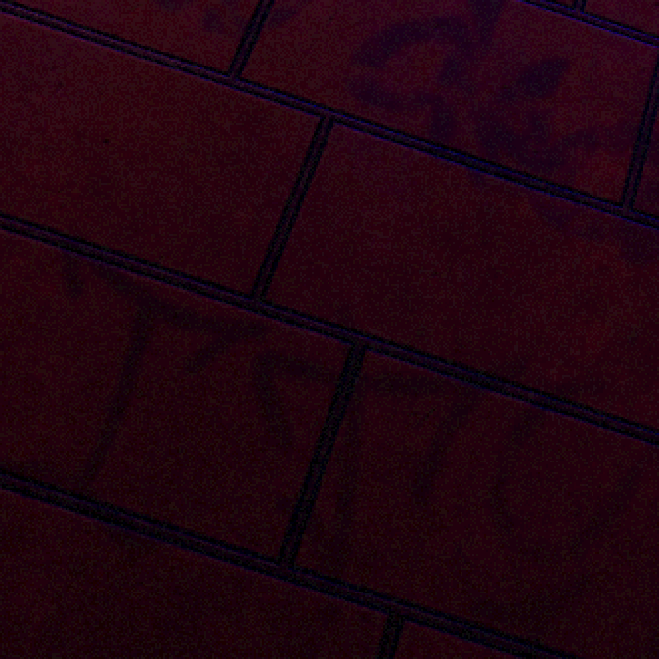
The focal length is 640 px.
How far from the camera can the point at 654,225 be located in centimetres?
144

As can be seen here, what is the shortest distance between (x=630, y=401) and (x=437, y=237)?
574 millimetres

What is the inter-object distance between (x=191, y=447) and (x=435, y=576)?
1.87 feet

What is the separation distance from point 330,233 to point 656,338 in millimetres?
789

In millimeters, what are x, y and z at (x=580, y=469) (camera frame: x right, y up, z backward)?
(549, -303, -1322)

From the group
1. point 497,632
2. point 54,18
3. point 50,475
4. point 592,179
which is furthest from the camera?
point 54,18

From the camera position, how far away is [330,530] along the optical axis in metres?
1.32

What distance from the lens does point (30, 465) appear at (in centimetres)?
139

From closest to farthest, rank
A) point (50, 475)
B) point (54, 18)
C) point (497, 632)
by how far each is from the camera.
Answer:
point (497, 632) < point (50, 475) < point (54, 18)

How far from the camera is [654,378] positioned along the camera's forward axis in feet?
4.45

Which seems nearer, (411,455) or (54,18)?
(411,455)

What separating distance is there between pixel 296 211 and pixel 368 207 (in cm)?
16

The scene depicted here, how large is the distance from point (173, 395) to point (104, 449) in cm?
17

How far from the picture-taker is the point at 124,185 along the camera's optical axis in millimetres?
1516

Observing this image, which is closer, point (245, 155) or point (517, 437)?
point (517, 437)

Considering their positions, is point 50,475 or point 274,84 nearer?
point 50,475

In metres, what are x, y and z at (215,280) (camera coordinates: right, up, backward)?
(-0.24, 0.11, -1.46)

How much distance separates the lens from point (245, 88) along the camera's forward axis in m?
1.56

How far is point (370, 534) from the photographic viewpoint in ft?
4.33

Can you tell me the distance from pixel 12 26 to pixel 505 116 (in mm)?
1196

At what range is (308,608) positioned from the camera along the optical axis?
1.29m

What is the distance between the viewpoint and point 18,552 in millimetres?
1350

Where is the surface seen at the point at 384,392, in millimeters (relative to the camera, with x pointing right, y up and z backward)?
(126, -135, -1382)
